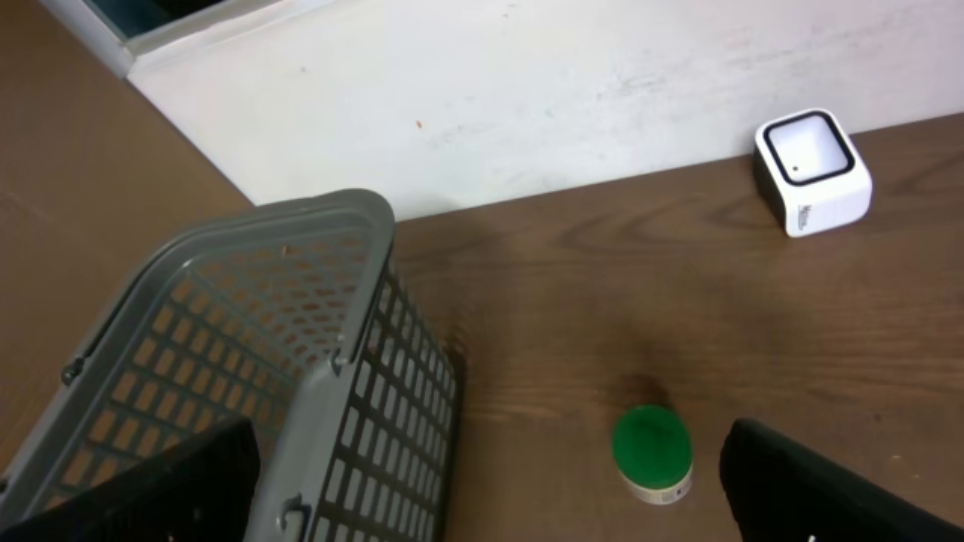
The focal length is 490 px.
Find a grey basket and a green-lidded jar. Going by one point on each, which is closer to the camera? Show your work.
Grey basket: pixel (262, 325), depth ≈ 57.8 cm
Green-lidded jar: pixel (651, 435), depth ≈ 41.6 cm
Compare the depths: 41.6 < 57.8
Closer to the camera: green-lidded jar
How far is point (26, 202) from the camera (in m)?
0.523
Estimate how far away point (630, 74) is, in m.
0.585
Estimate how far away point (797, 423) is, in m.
0.455
